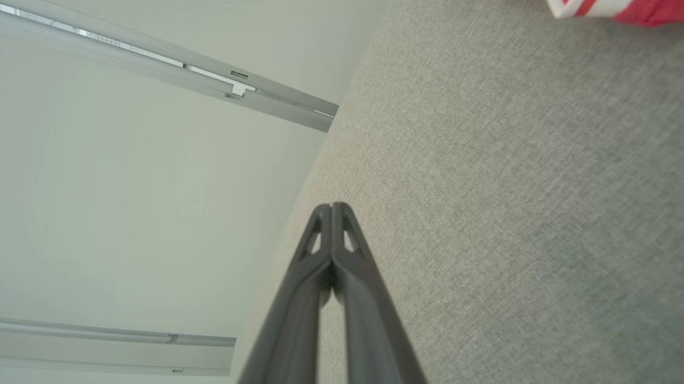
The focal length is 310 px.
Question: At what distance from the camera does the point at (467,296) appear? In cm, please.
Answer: About 15.9 cm.

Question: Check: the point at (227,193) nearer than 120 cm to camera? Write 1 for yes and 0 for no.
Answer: 1

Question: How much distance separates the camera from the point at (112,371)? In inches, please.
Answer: I'd say 38.7 in.

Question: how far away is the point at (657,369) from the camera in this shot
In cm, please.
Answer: Around 9.7 cm.

